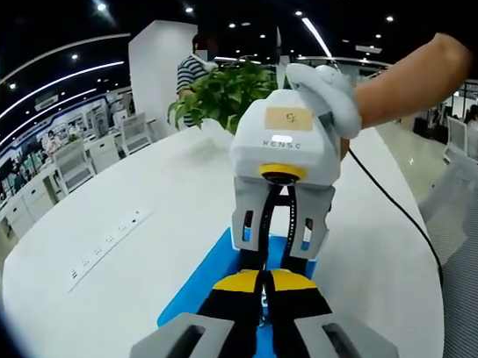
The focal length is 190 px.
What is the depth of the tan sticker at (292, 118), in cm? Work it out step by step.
Actual size ≈ 2.5 cm
Opposite edges: (265, 118), (312, 119)
Size in the image = √((312 - 265)² + (119 - 118)²) = 47 px
Depth = focal length × actual size / size in the image = 190 × 2.5 / 47 = 10.1 cm
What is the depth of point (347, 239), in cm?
27.0
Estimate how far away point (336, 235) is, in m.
0.282
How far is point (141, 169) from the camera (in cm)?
60.2
